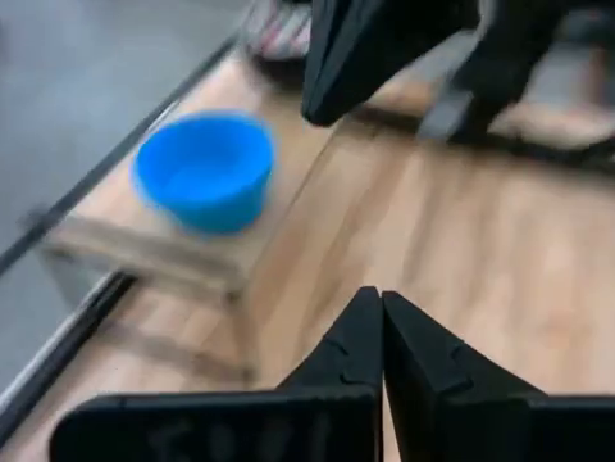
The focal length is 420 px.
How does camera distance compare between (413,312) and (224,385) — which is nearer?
(413,312)

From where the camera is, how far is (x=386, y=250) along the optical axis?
58.9 cm

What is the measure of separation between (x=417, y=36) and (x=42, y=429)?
20.47 inches

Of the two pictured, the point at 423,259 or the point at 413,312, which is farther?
the point at 423,259

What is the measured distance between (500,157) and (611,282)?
0.28 metres

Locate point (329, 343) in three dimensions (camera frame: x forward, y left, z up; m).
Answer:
(0.074, -0.004, -0.020)

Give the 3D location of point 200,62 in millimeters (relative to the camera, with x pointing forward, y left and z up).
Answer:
(2609, 647, 1031)

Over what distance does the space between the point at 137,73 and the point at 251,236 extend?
252.5 cm

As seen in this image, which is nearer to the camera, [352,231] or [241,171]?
[241,171]

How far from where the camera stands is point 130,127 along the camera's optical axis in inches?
87.55

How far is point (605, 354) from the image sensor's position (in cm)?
46.6

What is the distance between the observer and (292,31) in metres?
0.49

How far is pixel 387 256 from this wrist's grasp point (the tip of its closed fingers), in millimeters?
484

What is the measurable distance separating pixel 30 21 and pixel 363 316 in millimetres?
3769

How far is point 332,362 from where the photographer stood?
67mm

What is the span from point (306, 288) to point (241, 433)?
523 mm

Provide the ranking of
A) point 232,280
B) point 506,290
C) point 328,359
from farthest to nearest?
1. point 506,290
2. point 232,280
3. point 328,359

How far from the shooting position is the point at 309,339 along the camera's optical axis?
507mm

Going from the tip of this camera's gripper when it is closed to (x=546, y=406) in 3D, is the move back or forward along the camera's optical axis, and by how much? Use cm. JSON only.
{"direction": "back", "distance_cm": 7.4}

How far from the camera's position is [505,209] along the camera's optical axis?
0.62m

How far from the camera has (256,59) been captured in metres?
0.49

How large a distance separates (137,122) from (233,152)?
2062 mm

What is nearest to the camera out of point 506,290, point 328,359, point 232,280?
point 328,359

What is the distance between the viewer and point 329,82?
18.0 centimetres

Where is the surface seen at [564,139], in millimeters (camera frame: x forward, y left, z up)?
(728, -479, 171)

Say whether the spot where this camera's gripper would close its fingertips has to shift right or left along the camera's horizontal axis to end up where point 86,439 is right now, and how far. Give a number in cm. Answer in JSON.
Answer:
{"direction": "left", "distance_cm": 4.0}

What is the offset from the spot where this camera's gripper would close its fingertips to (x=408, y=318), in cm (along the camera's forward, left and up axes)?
(-2.3, 0.0, 0.2)
